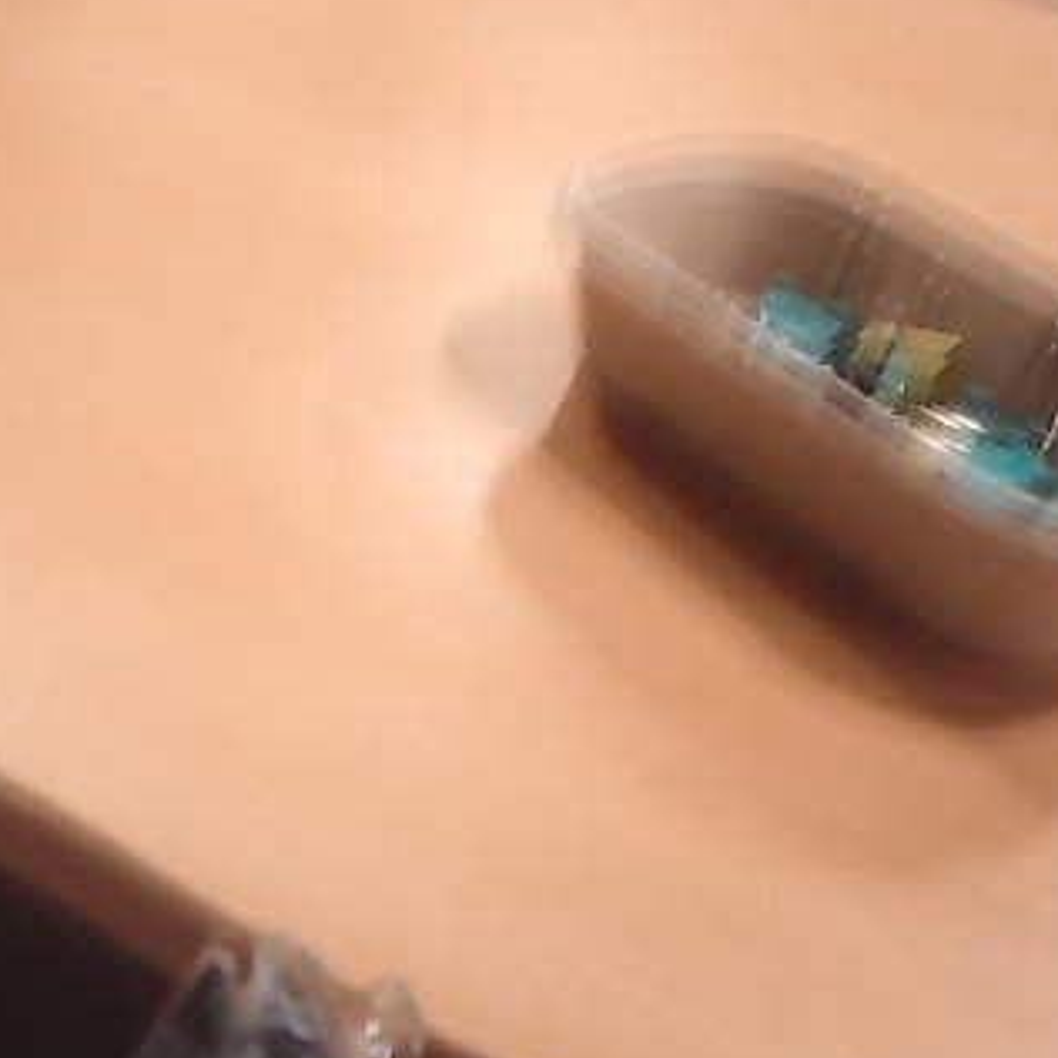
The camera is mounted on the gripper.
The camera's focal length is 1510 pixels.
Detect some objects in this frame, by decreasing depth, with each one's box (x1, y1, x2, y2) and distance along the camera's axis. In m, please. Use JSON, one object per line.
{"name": "teal plastic pushpin", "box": [757, 281, 847, 365], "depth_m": 0.438}
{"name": "teal plastic pushpin", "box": [964, 435, 1058, 496], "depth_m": 0.376}

